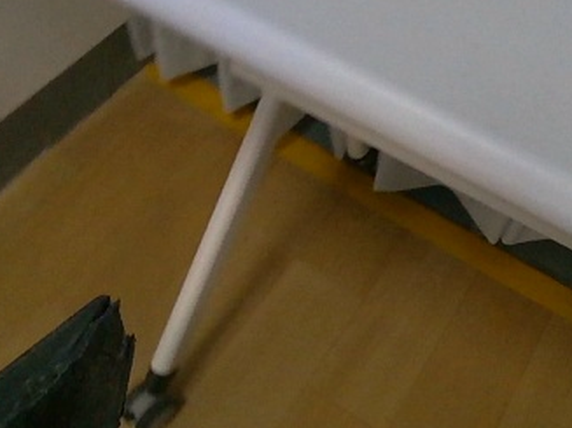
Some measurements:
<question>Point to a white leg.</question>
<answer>(210,264)</answer>
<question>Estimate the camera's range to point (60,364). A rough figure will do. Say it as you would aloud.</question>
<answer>Eight centimetres.</answer>
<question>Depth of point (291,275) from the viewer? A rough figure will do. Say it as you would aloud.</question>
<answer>Ninety-five centimetres.</answer>
